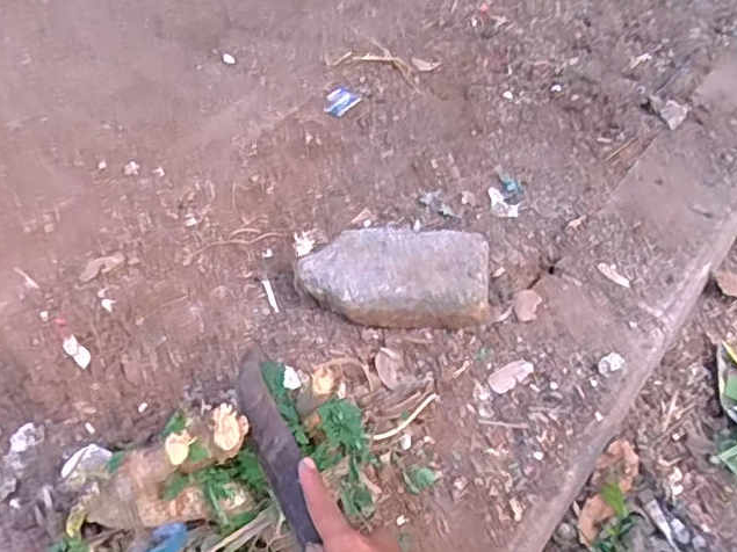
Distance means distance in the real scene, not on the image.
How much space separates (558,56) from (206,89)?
0.59 meters

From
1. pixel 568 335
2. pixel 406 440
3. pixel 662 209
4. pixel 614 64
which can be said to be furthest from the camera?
pixel 614 64

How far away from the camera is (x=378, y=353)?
0.71m

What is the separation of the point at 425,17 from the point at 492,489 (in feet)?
2.98

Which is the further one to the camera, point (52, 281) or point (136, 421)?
point (52, 281)

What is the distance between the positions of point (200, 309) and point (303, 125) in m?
0.39

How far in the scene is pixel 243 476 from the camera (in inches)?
22.50

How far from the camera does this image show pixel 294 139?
3.319 ft

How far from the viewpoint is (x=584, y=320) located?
72.4 centimetres

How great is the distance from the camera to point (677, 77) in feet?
3.36

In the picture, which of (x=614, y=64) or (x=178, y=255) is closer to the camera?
(x=178, y=255)

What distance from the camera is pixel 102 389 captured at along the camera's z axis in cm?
72.2

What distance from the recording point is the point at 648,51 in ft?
3.58

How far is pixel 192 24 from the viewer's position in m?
1.24

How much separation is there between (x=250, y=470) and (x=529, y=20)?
0.96 m

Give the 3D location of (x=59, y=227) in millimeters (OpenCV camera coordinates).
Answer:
(-412, -64, 907)

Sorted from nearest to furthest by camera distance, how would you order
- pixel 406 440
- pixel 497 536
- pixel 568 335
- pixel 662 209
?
pixel 497 536, pixel 406 440, pixel 568 335, pixel 662 209

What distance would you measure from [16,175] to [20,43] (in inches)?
15.43

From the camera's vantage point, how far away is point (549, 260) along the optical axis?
2.615 ft

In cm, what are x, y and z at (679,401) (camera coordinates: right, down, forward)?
(35.9, 14.5, 75.3)

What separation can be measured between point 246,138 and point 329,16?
1.232 feet

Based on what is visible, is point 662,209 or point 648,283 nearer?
point 648,283

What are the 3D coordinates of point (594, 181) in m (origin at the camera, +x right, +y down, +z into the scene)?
(0.300, -0.125, 0.869)
